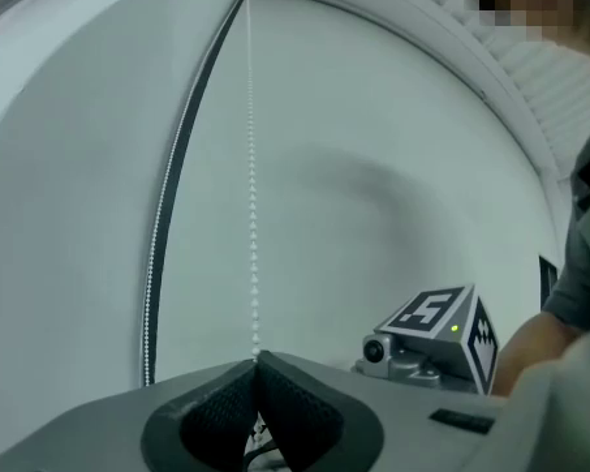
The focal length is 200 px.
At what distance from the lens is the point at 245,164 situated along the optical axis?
0.285m

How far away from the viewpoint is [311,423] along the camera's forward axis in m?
0.056

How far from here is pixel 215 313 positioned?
0.216m

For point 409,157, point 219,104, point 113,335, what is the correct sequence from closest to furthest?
point 113,335, point 219,104, point 409,157

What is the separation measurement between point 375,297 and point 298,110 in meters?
0.358

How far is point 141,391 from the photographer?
0.043 m

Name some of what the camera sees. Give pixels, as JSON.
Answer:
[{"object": "chain", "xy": [253, 198]}]

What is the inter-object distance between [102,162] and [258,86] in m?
0.314

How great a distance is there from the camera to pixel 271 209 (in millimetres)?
279

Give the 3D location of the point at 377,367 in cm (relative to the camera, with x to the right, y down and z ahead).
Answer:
(6.9, 9.9, 13.3)

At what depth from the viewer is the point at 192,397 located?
0.048 m

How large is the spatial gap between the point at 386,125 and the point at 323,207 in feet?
0.971

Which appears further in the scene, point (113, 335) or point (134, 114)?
point (134, 114)

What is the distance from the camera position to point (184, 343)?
19.2cm

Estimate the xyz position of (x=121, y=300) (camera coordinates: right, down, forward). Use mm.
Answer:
(-206, 74, 169)

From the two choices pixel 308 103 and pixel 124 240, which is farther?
pixel 308 103

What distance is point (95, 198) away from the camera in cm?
18.2

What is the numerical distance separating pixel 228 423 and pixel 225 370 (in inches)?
0.94
